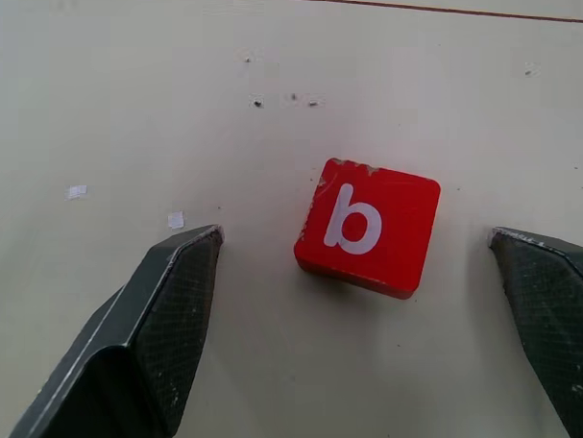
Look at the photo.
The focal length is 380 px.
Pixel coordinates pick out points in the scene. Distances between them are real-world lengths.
the point at x=20, y=269 → the point at x=529, y=335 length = 13.0cm
range to the point at x=399, y=413 = 8.7cm
camera depth of the point at x=224, y=230 = 10.8cm
measured depth of the point at x=283, y=8 = 14.1cm
farthest of the point at x=20, y=269 and the point at x=529, y=335 = the point at x=20, y=269
